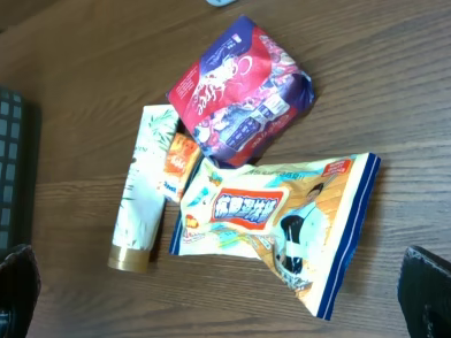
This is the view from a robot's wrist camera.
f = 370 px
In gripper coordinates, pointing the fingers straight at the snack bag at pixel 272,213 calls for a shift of 4.8 centimetres to the right and 13.4 centimetres down.
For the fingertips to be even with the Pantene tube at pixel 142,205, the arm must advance 30.0 centimetres.
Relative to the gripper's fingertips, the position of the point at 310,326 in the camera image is lower.
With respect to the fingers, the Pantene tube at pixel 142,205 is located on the left.
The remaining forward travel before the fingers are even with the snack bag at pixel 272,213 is 19.9 centimetres.
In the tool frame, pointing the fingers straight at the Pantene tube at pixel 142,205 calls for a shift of 9.2 centimetres to the left and 19.9 centimetres down.
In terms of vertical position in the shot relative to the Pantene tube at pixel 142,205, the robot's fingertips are further down.
